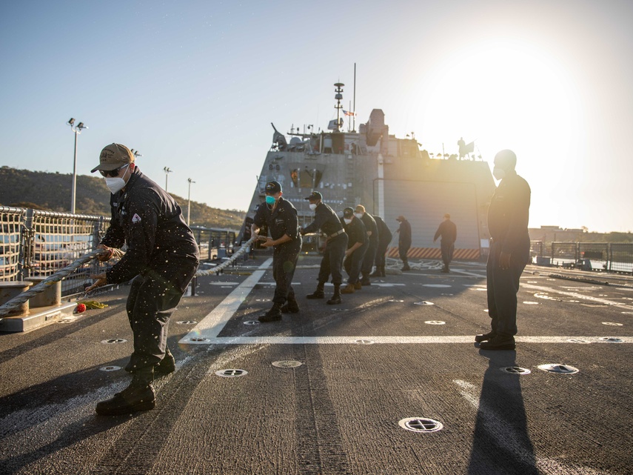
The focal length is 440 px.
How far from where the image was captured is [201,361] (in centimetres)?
373

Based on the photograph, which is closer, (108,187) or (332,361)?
(108,187)

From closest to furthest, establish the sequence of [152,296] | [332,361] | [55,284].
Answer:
1. [152,296]
2. [332,361]
3. [55,284]

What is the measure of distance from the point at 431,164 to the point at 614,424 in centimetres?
2725

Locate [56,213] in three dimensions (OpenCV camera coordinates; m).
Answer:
(-4.07, -0.37, 6.94)

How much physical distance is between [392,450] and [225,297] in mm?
6032

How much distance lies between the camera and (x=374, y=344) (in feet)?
14.5

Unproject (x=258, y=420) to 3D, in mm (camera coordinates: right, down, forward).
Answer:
(-325, 1030, 2477)

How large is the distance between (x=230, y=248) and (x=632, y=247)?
17.1 meters

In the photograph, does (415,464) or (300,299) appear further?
(300,299)

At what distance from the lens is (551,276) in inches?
541

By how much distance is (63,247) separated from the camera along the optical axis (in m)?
7.47

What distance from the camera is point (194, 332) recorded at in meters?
4.88

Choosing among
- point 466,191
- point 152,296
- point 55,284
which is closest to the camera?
point 152,296

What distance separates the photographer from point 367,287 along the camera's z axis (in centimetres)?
1013

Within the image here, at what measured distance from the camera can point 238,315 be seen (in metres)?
6.05

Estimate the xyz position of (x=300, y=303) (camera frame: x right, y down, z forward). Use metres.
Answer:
(-0.26, 1.11, 7.38)

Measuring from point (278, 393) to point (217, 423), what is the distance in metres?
0.58

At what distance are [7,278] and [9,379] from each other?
345 centimetres

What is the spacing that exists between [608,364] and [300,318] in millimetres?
3510

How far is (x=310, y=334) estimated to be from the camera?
486 centimetres

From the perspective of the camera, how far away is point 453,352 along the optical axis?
413cm
